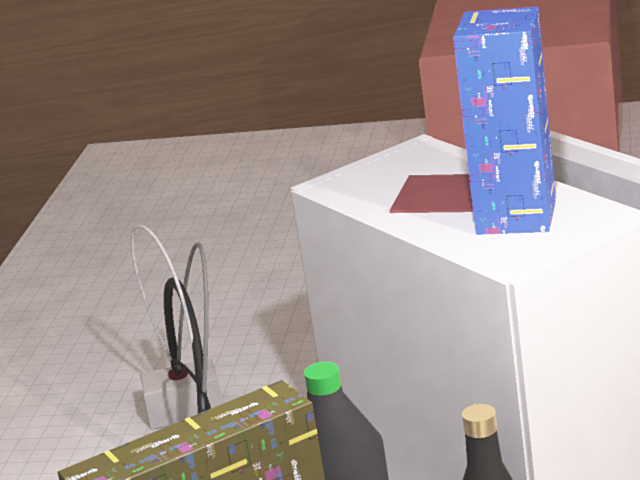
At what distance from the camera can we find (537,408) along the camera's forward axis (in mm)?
1557

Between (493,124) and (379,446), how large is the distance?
0.314 meters

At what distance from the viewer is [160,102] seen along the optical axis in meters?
3.941

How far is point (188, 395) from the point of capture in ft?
6.631

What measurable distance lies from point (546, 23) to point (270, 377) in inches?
31.92

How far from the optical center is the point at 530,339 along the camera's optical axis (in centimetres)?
152.7

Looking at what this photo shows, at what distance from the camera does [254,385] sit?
2095 mm

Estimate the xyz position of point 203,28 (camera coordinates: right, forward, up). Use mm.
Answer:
(-267, 3877, 485)

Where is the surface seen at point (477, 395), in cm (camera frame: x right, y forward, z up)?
(15.0, 160.5, -14.8)

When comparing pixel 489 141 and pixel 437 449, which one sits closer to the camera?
pixel 489 141

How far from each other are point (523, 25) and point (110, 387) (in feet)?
2.808

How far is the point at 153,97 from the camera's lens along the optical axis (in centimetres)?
393.5

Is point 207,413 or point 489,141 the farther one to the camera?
point 489,141

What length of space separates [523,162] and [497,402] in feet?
0.740

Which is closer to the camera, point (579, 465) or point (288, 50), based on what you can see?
point (579, 465)

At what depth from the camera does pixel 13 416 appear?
6.923ft

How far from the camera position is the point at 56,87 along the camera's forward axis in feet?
12.821
